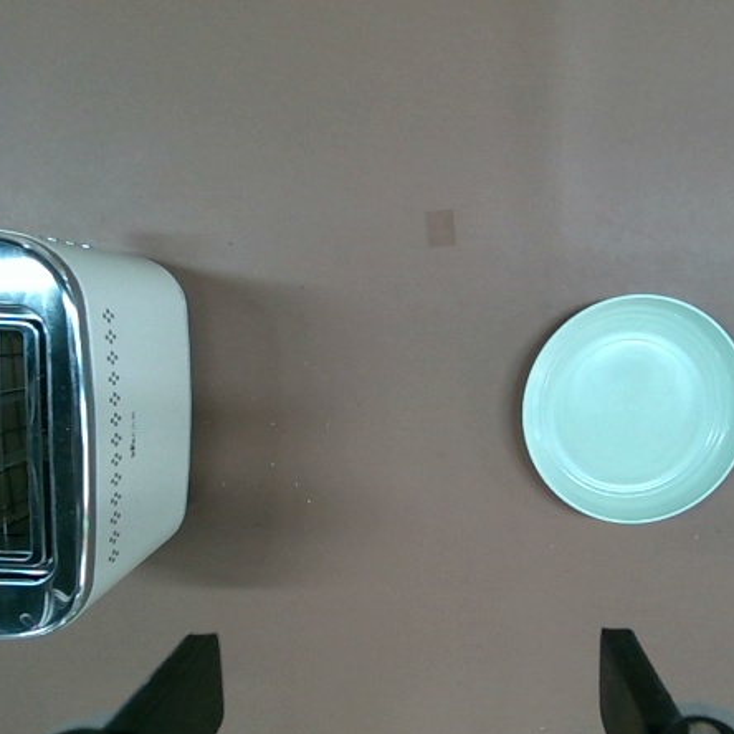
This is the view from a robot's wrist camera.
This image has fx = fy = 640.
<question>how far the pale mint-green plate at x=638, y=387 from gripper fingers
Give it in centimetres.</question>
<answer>43.8</answer>
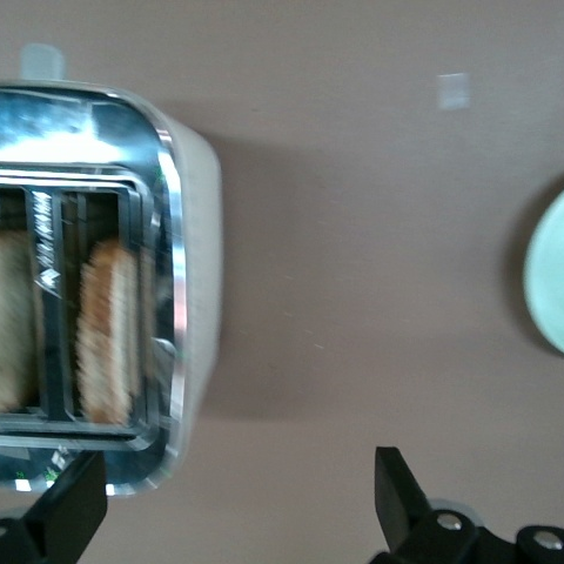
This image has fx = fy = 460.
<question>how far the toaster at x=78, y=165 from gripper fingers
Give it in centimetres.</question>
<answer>17.3</answer>
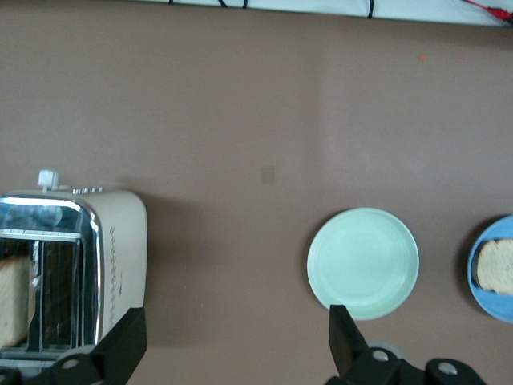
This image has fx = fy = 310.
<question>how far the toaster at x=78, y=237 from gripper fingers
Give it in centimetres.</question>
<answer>29.2</answer>
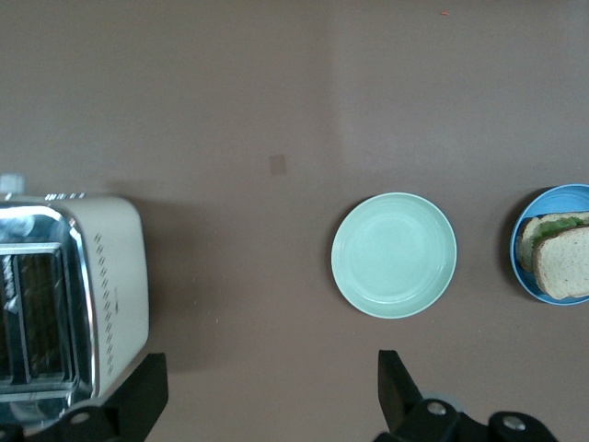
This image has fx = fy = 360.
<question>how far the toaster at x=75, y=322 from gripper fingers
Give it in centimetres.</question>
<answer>31.1</answer>
